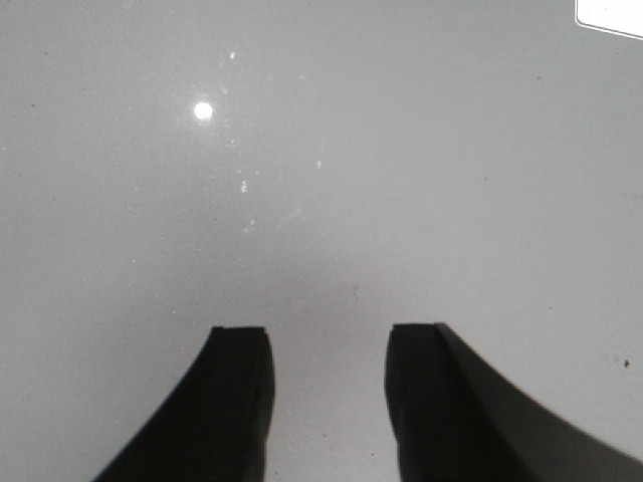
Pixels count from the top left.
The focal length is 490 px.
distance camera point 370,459 Estimated at 24.3 centimetres.
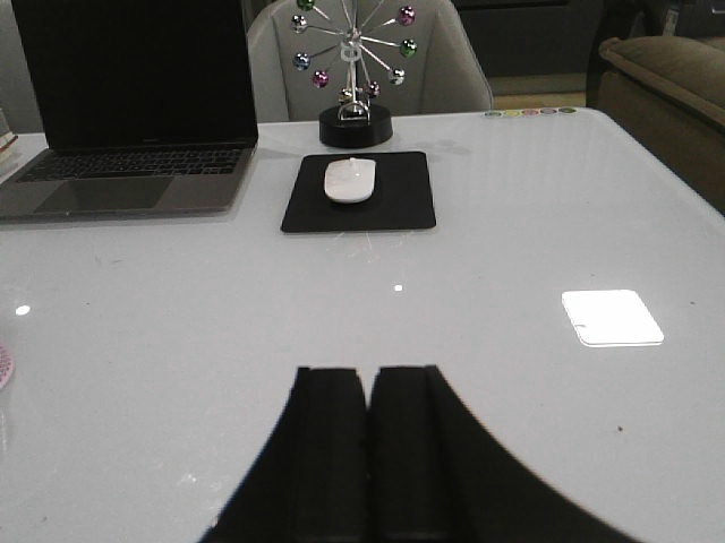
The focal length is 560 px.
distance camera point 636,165 Estimated at 68.2 centimetres.
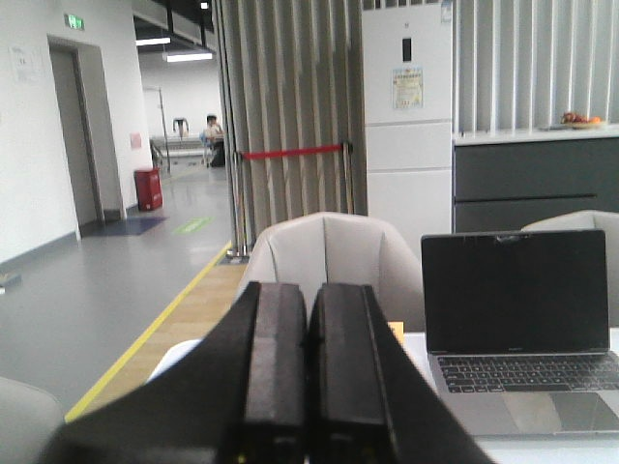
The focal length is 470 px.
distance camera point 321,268 Estimated at 121.9 centimetres.
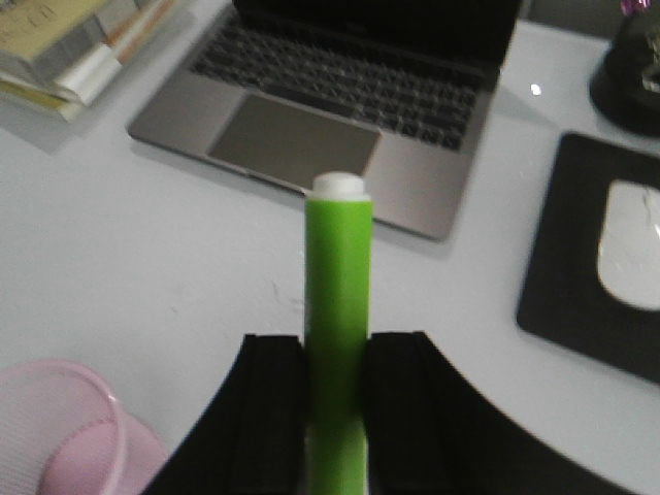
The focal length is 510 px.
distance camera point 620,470 Estimated at 32.1 centimetres.
